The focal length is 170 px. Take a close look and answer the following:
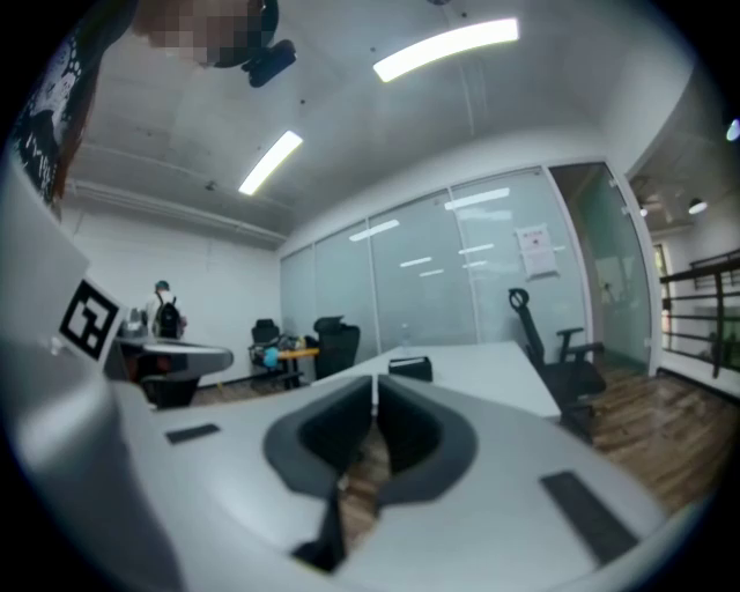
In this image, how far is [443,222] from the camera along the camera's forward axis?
1718 mm

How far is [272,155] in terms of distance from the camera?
1.48 meters

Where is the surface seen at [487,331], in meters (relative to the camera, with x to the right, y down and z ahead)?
(1.044, 0.363, 1.435)

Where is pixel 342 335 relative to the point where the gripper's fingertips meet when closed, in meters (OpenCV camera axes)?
(-0.257, 0.305, 1.280)

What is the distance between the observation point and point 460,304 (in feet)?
5.20

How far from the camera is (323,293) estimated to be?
2581 millimetres

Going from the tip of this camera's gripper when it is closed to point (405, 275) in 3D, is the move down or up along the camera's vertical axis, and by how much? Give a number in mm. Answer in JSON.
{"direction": "up", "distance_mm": 238}

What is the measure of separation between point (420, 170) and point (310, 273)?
7.332 feet

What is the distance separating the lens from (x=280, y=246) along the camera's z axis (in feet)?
11.34

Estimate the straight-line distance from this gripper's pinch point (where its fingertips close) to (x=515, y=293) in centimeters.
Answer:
149.2

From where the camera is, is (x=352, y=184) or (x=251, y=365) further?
(x=251, y=365)

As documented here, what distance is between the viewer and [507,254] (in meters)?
1.38

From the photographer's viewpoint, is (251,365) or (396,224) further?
(251,365)

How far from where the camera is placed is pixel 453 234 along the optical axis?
1.66 metres

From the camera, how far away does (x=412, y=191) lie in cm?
193.9

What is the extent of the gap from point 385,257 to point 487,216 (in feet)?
3.94

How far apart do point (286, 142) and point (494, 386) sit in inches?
99.07

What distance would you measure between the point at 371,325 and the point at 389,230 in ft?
3.89

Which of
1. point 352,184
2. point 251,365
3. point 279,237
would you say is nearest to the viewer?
point 352,184

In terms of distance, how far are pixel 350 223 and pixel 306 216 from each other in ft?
3.99

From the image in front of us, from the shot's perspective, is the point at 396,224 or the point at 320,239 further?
the point at 320,239

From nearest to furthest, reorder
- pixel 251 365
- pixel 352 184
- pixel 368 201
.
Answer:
1. pixel 368 201
2. pixel 352 184
3. pixel 251 365

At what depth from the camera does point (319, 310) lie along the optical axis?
2605 millimetres

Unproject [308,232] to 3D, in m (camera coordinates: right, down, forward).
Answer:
(-1.206, -1.072, 2.932)

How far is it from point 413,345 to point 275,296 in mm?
2960

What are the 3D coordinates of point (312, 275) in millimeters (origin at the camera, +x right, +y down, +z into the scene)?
(-1023, -273, 2756)

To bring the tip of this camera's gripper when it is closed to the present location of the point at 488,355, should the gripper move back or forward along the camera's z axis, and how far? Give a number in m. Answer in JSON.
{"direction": "forward", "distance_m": 0.818}
